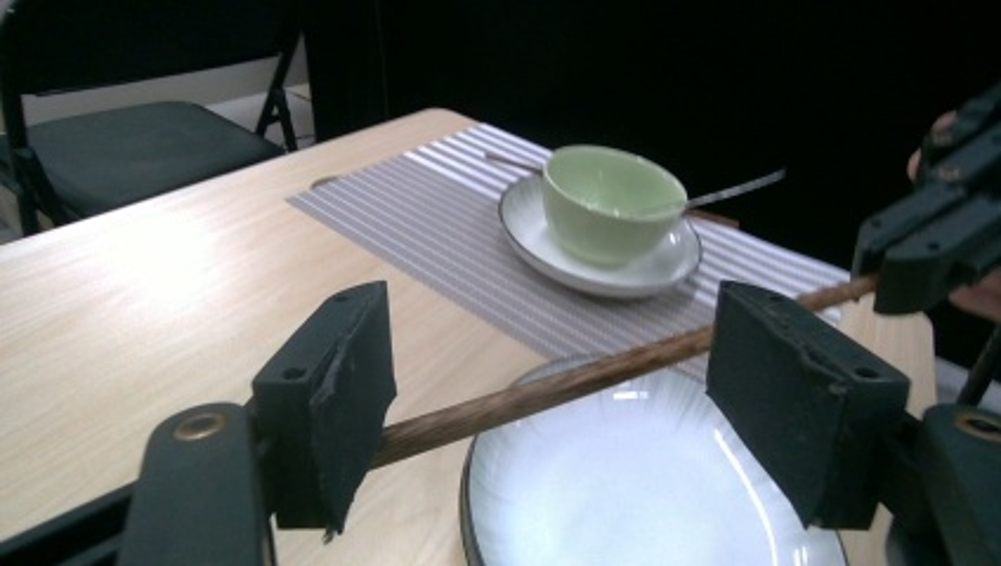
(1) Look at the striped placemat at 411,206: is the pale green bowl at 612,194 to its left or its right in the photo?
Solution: Right.
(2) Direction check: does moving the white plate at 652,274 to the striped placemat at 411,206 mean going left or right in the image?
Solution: Left.
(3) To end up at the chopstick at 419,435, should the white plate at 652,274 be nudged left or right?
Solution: Left.
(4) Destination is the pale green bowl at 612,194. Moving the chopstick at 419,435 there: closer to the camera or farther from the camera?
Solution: Farther.
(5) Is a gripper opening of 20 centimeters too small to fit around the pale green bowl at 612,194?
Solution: No.
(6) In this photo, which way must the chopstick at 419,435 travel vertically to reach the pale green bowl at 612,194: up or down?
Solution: Up.
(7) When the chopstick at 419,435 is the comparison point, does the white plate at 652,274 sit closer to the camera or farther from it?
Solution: Farther.
